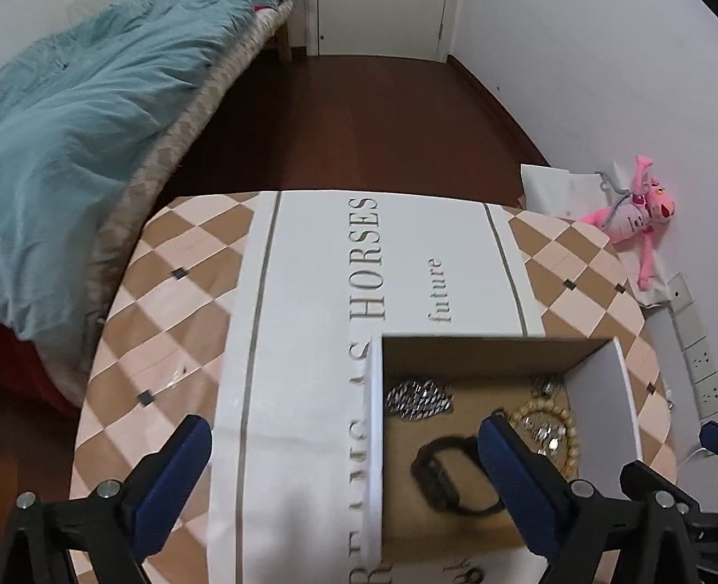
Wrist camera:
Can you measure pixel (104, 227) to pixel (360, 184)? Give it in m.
0.83m
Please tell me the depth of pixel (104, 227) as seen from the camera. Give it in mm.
313mm
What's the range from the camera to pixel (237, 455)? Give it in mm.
199mm
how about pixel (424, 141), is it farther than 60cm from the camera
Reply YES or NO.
YES
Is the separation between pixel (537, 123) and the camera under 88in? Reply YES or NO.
YES
